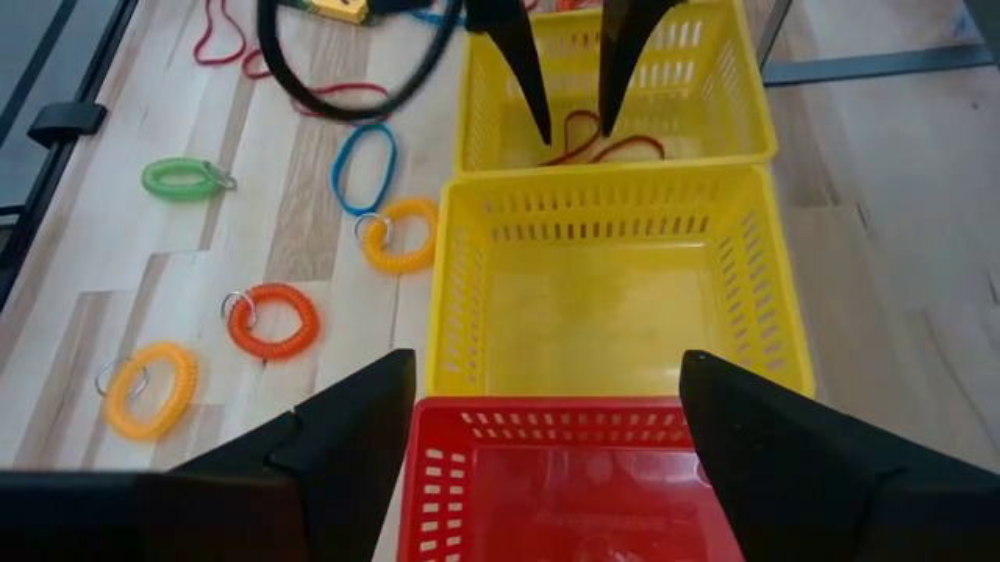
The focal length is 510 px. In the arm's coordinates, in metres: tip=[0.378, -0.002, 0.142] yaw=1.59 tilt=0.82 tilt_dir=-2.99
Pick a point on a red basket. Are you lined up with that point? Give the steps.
Red basket: at (553, 481)
Going straight down, the gripper lands at: (567, 459)
Offset right in the image ≈ -0.007 m
Offset up in the image ≈ -0.010 m
Image right, in the arm's axes = (cos(yaw), sin(yaw)) = (cos(1.59), sin(1.59)) = (-0.019, 1.000)
Image up, in the arm's axes = (-sin(yaw), cos(yaw)) = (-1.000, -0.019)
Move = offset right * image right + offset up * image up = -0.007 * (-0.019, 1.000) + (-0.010) * (-1.000, -0.019) = (0.010, -0.007) m
Goal = tip + move = (0.378, -0.002) + (0.010, -0.007) = (0.388, -0.009) m
Length of the move = sqrt(0.010^2 + (-0.007)^2) = 0.012 m
Lined up (within 0.02 m)? 0.012 < 0.02, so yes
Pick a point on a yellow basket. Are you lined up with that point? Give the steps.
Yellow basket: at (613, 267)
Going straight down, the gripper lands at: (567, 459)
Offset right in the image ≈ 0.031 m
Offset up in the image ≈ 0.100 m
Image right, in the arm's axes = (cos(yaw), sin(yaw)) = (cos(1.59), sin(1.59)) = (-0.019, 1.000)
Image up, in the arm's axes = (-sin(yaw), cos(yaw)) = (-1.000, -0.019)
Move = offset right * image right + offset up * image up = 0.031 * (-0.019, 1.000) + 0.100 * (-1.000, -0.019) = (-0.101, 0.029) m
Goal = tip + move = (0.378, -0.002) + (-0.101, 0.029) = (0.277, 0.027) m
Length of the move = sqrt((-0.101)^2 + 0.029^2) = 0.105 m
Lined up (within 0.02 m)? 0.105 >= 0.02, so no
